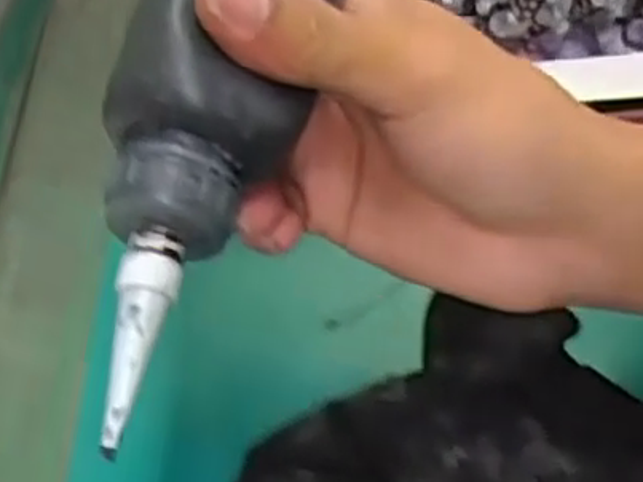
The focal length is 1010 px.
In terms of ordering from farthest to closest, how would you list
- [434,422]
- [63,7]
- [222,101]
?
[63,7]
[434,422]
[222,101]

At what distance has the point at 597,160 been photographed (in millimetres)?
253

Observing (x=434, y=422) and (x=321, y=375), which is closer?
(x=434, y=422)

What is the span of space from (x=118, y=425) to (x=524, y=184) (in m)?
0.11

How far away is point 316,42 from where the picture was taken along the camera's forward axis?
23.0 cm

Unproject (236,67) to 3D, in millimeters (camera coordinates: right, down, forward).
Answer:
(-19, -39, 229)

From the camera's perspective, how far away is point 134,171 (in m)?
0.22

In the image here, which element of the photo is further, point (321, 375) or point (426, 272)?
point (321, 375)

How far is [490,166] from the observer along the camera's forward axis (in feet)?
0.80

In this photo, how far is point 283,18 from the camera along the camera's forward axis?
22.6 centimetres

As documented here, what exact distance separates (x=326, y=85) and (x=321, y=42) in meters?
0.01

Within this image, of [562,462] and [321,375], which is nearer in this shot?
[562,462]

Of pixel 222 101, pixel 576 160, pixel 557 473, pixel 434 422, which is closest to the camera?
pixel 222 101

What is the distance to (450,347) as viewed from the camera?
346 millimetres

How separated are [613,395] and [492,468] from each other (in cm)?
7.3

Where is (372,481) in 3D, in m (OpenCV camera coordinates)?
(0.015, 0.072, 0.306)

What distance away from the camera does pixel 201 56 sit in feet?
0.73

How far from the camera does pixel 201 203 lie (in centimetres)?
22.0

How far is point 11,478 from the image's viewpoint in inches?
13.45

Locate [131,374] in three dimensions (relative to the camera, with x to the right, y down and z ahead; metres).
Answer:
(-0.040, 0.028, 0.211)

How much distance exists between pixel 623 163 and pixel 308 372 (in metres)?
0.16

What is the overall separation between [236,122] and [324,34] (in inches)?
1.15

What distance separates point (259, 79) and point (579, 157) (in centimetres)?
8.0
